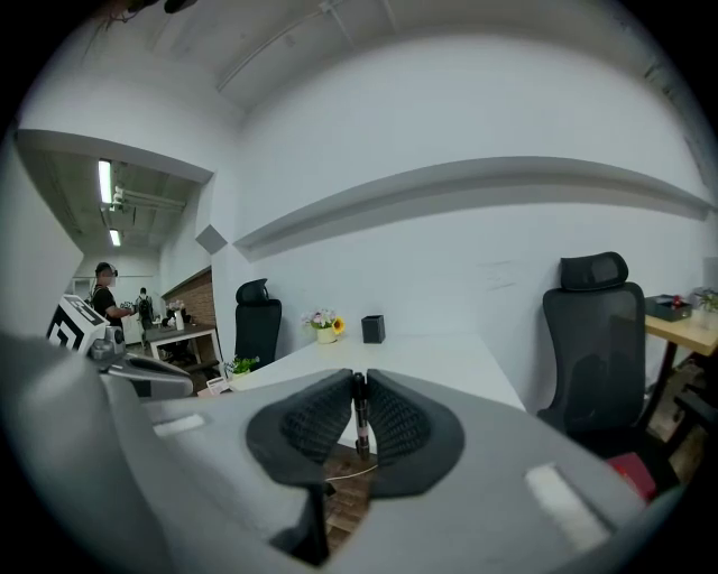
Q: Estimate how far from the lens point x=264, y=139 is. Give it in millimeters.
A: 993 millimeters.
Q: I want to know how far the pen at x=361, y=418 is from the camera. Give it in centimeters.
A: The pen at x=361, y=418 sits about 10.8 centimeters away.
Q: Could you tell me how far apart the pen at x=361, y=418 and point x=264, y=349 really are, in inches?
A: Somewhere around 40.6 inches.
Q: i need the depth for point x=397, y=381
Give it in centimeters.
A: 9.2 centimeters from the camera.
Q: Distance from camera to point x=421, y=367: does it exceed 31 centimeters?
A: yes
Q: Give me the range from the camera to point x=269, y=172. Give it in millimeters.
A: Point x=269, y=172 sits about 939 millimeters away.
